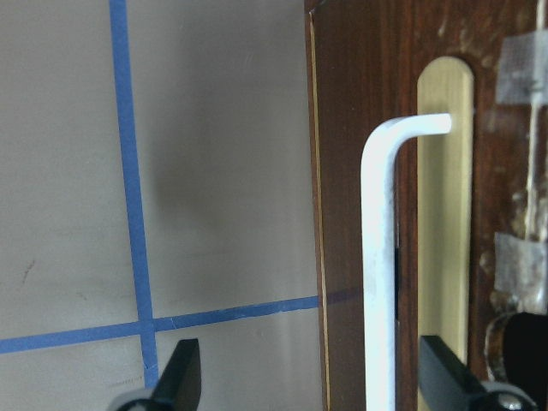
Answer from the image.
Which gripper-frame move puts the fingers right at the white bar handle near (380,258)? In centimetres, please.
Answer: My fingers reach the white bar handle near (380,258) once I move 2.7 cm right, 3.9 cm up and 0.5 cm back.
